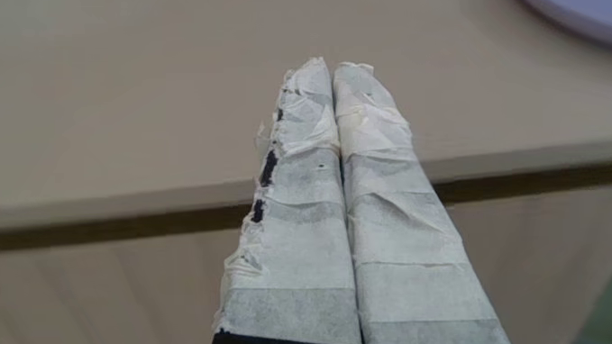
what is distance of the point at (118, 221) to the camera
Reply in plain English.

Its depth is about 30.4 centimetres.

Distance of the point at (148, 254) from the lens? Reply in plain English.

About 31.6 centimetres from the camera.

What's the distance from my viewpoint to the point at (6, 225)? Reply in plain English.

I'd estimate 29.5 centimetres.

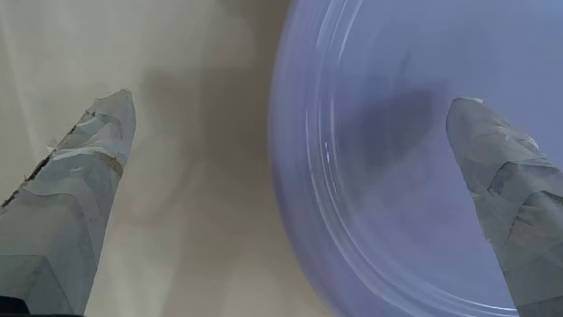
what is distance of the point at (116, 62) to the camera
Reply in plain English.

Its depth is about 13.2 centimetres.

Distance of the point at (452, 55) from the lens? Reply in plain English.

About 13.2 centimetres from the camera.

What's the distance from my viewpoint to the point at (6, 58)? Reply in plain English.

I'd estimate 13.0 centimetres.

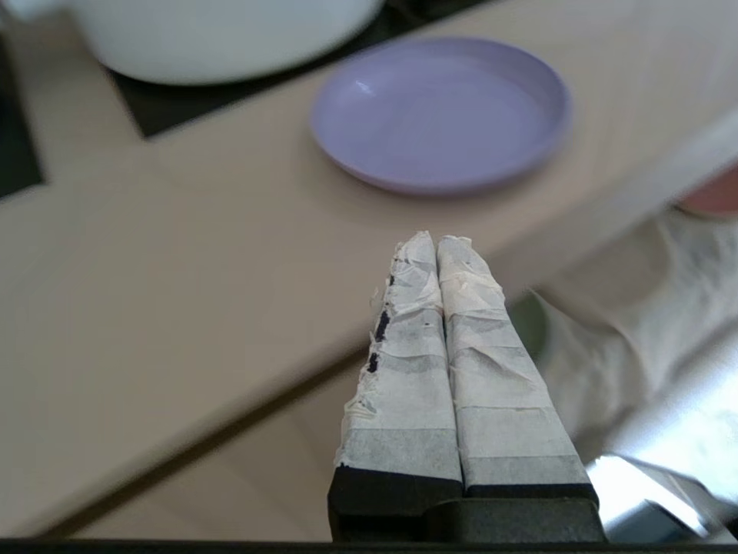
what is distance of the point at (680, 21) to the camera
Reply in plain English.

Its depth is about 49.4 centimetres.

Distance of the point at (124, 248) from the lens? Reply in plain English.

About 36.3 centimetres from the camera.

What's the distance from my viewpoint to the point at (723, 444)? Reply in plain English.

I'd estimate 101.9 centimetres.

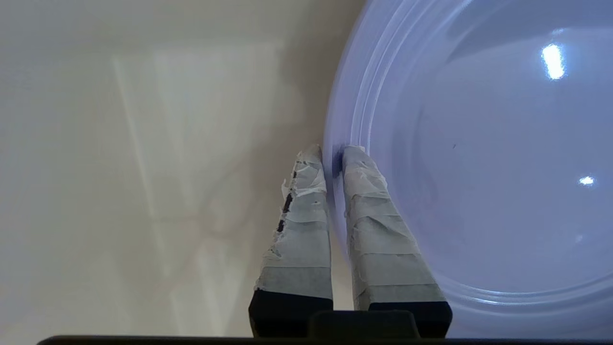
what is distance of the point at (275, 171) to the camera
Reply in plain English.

Its depth is about 14.5 centimetres.

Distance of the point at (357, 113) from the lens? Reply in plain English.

About 13.8 centimetres from the camera.

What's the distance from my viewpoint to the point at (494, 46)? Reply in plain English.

I'd estimate 13.9 centimetres.

